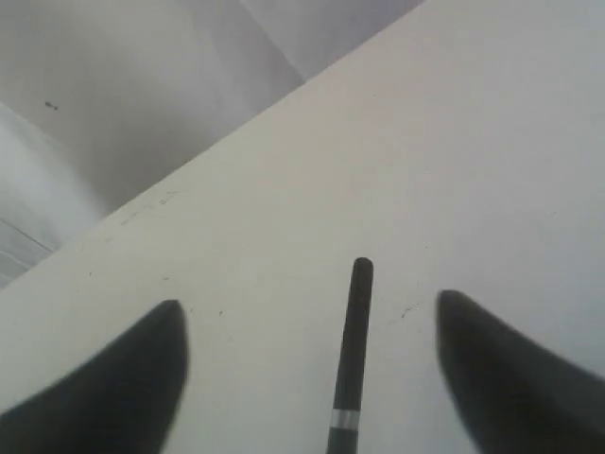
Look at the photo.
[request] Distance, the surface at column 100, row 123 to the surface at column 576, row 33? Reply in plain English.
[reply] Best guess: 432 millimetres.
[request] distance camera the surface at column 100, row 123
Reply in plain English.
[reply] I'd estimate 494 millimetres.
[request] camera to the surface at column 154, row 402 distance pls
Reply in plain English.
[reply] Maybe 99 millimetres.
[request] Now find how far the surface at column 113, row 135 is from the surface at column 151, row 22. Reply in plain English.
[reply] It comes to 133 millimetres.
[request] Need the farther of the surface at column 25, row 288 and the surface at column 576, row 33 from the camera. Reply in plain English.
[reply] The surface at column 25, row 288 is the farther one.
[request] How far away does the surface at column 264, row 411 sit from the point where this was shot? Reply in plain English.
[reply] Around 232 millimetres.
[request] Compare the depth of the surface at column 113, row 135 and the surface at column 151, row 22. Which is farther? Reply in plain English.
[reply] The surface at column 113, row 135 is further.
